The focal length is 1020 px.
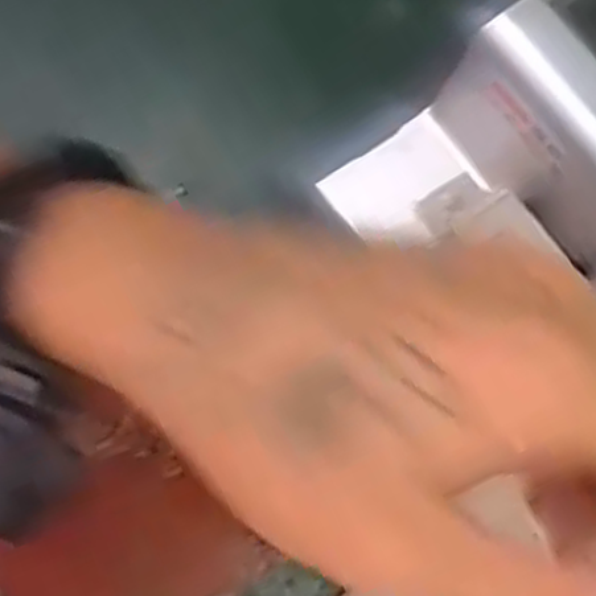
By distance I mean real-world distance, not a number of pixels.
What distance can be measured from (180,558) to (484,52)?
0.208 meters

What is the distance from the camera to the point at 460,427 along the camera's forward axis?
0.715ft

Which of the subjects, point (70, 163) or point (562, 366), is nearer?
point (562, 366)

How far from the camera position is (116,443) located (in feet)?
1.269

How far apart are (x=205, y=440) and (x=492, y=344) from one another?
0.222 feet

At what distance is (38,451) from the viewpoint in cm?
25.6

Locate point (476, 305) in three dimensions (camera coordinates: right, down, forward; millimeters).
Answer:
(36, 1, 218)

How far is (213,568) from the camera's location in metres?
0.383

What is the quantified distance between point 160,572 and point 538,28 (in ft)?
0.752

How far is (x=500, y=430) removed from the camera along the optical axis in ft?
0.715

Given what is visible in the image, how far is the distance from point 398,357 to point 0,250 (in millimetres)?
100

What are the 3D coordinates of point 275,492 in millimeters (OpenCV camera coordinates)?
(-5, 43, 235)

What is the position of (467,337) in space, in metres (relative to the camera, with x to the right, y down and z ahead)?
(0.034, 0.008, 0.216)

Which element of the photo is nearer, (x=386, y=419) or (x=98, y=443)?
(x=386, y=419)

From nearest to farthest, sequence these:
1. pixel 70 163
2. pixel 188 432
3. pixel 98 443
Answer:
pixel 188 432 → pixel 70 163 → pixel 98 443

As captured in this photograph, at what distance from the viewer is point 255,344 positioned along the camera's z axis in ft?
0.742

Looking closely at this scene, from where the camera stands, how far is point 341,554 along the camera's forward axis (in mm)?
236

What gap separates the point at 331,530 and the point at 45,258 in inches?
3.54

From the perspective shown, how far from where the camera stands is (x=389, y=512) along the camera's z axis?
8.99 inches

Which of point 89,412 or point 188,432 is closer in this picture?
point 188,432

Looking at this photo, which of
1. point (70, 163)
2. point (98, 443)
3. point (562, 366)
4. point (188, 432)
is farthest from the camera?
point (98, 443)

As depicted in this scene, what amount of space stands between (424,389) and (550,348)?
0.026 m

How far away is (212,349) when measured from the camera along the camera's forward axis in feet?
0.748
